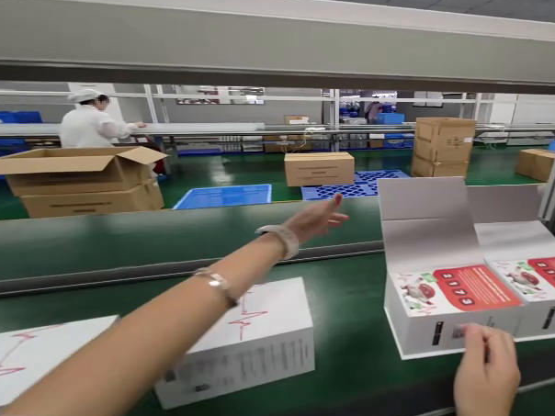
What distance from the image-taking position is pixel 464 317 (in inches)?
13.85

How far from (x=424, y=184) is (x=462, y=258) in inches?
6.74

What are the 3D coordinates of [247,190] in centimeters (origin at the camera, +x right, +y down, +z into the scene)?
(-15.5, -13.1, 169.3)

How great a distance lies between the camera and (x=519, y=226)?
461 millimetres

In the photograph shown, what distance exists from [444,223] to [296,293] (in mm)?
267

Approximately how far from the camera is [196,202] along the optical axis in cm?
166.7

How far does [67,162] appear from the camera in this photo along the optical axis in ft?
6.993

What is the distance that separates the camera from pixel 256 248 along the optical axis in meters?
0.342

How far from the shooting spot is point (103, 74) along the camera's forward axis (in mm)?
256

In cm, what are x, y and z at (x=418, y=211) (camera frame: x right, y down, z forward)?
(22.8, 1.2, 43.9)

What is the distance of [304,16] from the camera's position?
14.3cm

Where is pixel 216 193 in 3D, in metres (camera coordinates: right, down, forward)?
(-0.306, -0.111, 1.692)

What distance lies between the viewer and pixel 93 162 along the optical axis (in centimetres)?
211.2

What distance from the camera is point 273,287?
44.1 centimetres

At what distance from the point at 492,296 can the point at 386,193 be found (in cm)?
24.2
